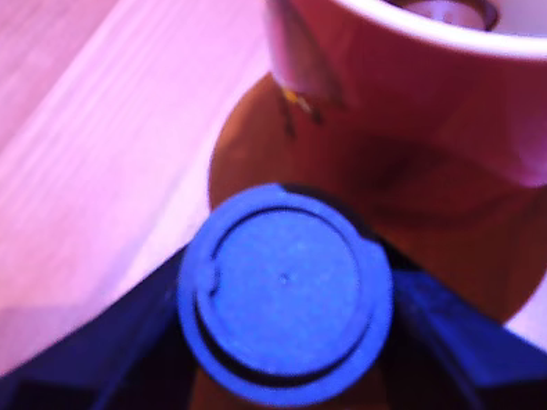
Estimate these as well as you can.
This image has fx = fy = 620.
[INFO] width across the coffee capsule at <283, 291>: 3.2 centimeters
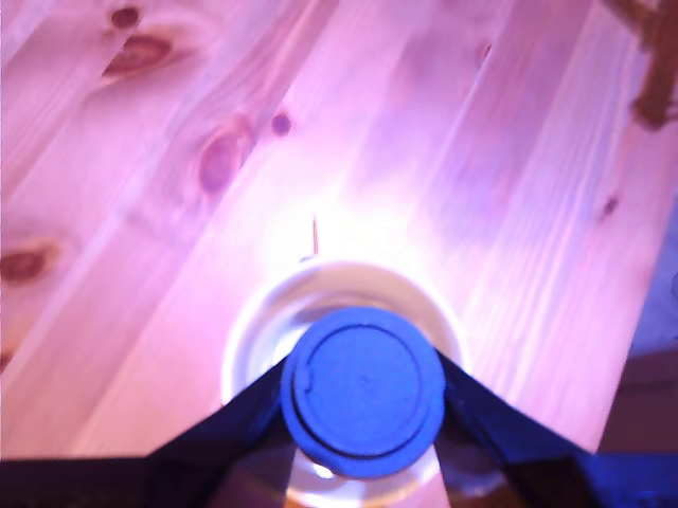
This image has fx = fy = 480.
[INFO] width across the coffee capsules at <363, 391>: 3.5 centimeters
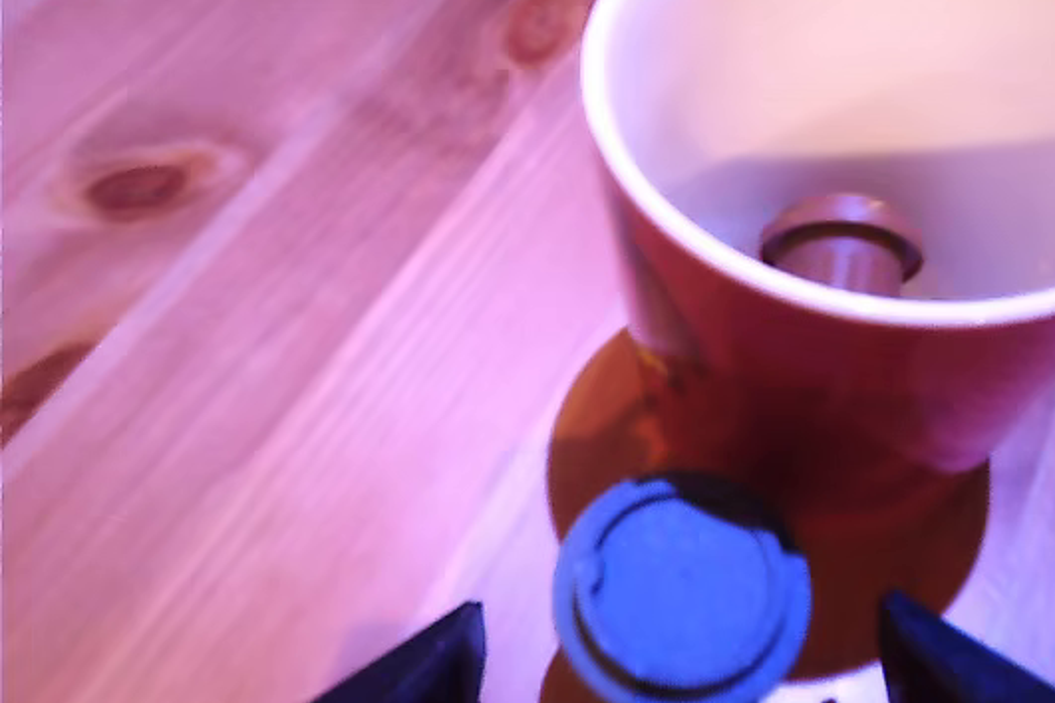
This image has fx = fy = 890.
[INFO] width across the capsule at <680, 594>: 3.6 centimeters
